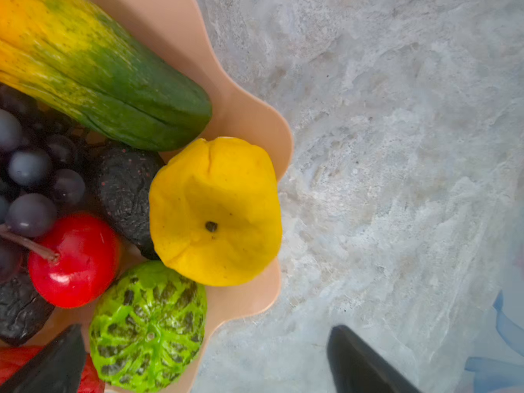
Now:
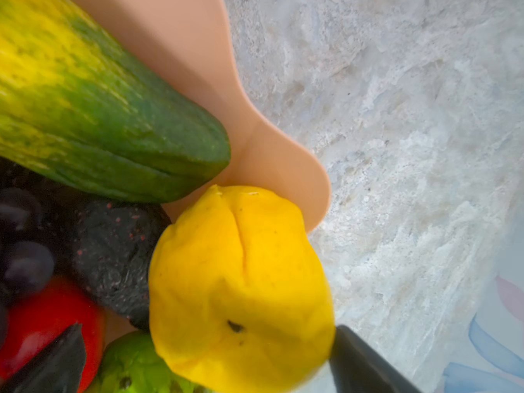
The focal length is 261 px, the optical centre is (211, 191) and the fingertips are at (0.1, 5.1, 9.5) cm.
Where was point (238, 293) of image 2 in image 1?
[201, 183]
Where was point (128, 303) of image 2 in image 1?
[138, 229]
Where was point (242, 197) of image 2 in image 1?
[217, 139]
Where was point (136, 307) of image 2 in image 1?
[145, 234]
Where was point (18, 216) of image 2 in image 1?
[62, 152]
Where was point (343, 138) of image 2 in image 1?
[327, 115]
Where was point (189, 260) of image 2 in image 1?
[172, 170]
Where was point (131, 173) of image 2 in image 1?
[136, 119]
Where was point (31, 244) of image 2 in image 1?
[70, 171]
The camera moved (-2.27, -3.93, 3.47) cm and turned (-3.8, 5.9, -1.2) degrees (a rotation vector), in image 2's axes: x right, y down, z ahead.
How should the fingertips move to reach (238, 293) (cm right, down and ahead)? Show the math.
Match in image 1: (201, 183)
Lens distortion: small
Without the rotation = (201, 183) rotated by (3.8, -5.9, 1.2) degrees = (174, 165)
Parallax in y = 165 - 293 = -128 px
Pixels from centre = 165 - 191 = -26 px
Depth = (focal length · move down - pixels from centre · move ahead) / parallax = (261 · (-3.93) - (-26) · 3.47) / (-128) = (-1025.73 - (-90.22)) / (-128) = -935.51 / (-128) = 7.3 cm
Right of the camera ≈ 0.8 cm
Down from the camera ≈ 2.7 cm
Offset = (right, down, depth) - fingertips = (0.8, 2.7, 7.3) - (0.1, 5.1, 9.5) = (0.7, -2.4, -2.2) cm
Would the fingertips close on that exact spot? no
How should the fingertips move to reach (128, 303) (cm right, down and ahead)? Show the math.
Match in image 1: (138, 229)
Lens distortion: small
Without the rotation = (138, 229) rotated by (3.8, -5.9, 1.2) degrees = (108, 211)
Parallax in y = 211 - 303 = -92 px
Pixels from centre = 211 - 191 = 20 px
Depth = (focal length · move down - pixels from centre · move ahead) / parallax = (261 · (-3.93) - 20 · 3.47) / (-92) = (-1025.73 - 69.4) / (-92) = -1095.13 / (-92) = 11.9 cm
Right of the camera ≈ -3.8 cm
Down from the camera ≈ 4.8 cm
Offset = (right, down, depth) - fingertips = (-3.8, 4.8, 11.9) - (0.1, 5.1, 9.5) = (-3.9, -0.3, 2.4) cm
Would the fingertips close on that exact spot? no
